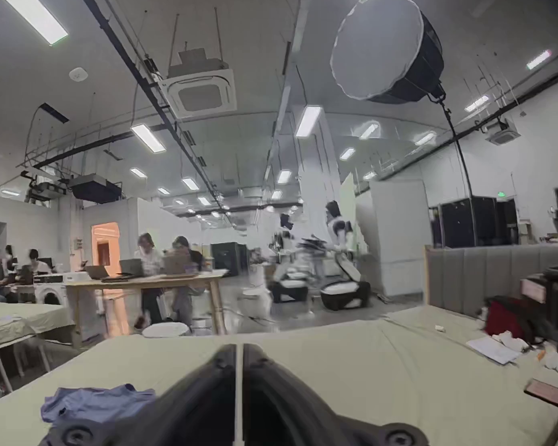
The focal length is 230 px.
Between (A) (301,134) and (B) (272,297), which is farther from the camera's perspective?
(A) (301,134)

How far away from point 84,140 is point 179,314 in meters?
6.561

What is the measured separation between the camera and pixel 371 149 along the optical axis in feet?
25.458

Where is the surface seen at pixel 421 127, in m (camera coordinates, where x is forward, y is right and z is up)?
(7.460, 5.584, 3.766)

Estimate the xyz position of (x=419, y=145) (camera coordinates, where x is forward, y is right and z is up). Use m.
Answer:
(7.477, 5.387, 3.006)

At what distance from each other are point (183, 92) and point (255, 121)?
4.279 metres

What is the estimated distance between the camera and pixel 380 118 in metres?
7.364

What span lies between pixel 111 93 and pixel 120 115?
905 millimetres

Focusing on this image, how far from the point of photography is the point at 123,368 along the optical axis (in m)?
0.645

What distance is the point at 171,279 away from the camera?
1.817m

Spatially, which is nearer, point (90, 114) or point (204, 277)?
point (204, 277)

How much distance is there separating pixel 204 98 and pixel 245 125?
4067mm

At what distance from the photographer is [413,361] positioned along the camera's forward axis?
64.3cm

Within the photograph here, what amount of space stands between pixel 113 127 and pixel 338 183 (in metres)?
6.611

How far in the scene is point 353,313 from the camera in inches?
108.78

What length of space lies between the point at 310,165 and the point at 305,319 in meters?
4.799

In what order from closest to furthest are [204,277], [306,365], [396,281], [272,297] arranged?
1. [306,365]
2. [204,277]
3. [396,281]
4. [272,297]

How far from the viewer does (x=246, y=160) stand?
327.63 inches

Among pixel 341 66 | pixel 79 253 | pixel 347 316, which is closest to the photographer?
pixel 341 66

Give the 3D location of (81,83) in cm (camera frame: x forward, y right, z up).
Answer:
(324.5, -423.2, 344.4)

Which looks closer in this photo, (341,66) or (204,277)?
(341,66)

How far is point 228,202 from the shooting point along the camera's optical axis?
866.7 centimetres

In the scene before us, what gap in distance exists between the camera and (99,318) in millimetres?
2099
